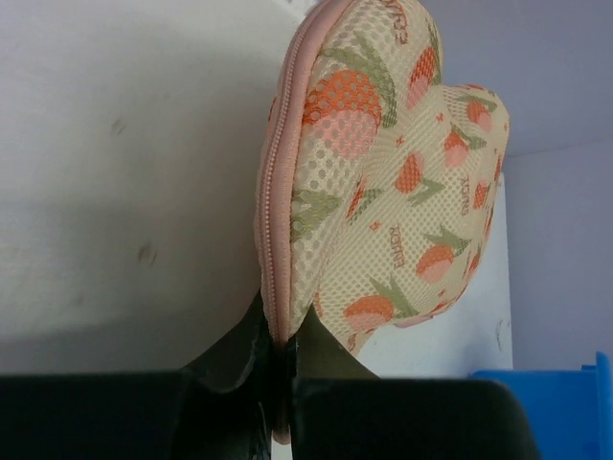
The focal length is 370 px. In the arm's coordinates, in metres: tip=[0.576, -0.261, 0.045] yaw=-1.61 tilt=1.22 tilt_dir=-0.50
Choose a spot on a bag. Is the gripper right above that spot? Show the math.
Bag: pixel (381, 157)
Going straight down, the gripper lands at: (292, 294)
Offset right in the image ~ 0.020 m
Offset up in the image ~ 0.056 m
Image right, in the arm's axes = (cos(yaw), sin(yaw)) = (cos(-1.61), sin(-1.61)) = (-0.039, -0.999)
Image up, in the arm's axes = (-sin(yaw), cos(yaw)) = (0.999, -0.039)
Move = offset right * image right + offset up * image up = 0.020 * (-0.039, -0.999) + 0.056 * (0.999, -0.039) = (0.055, -0.022) m
Goal = tip + move = (0.576, -0.261) + (0.055, -0.022) = (0.631, -0.283) m
Length of the move = sqrt(0.055**2 + (-0.022)**2) = 0.059 m
Lined up (within 0.02 m)? 0.059 >= 0.02, so no
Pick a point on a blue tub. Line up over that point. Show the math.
Blue tub: pixel (567, 404)
Going straight down, the gripper lands at: (292, 294)
Offset right in the image ~ 0.308 m
Offset up in the image ~ -0.099 m
Image right, in the arm's axes = (cos(yaw), sin(yaw)) = (cos(-1.61), sin(-1.61)) = (-0.039, -0.999)
Image up, in the arm's axes = (-sin(yaw), cos(yaw)) = (0.999, -0.039)
Move = offset right * image right + offset up * image up = 0.308 * (-0.039, -0.999) + (-0.099) * (0.999, -0.039) = (-0.111, -0.304) m
Goal = tip + move = (0.576, -0.261) + (-0.111, -0.304) = (0.465, -0.565) m
Length of the move = sqrt((-0.111)**2 + (-0.304)**2) = 0.324 m
Lined up before the move (within 0.02 m)? 0.324 >= 0.02, so no
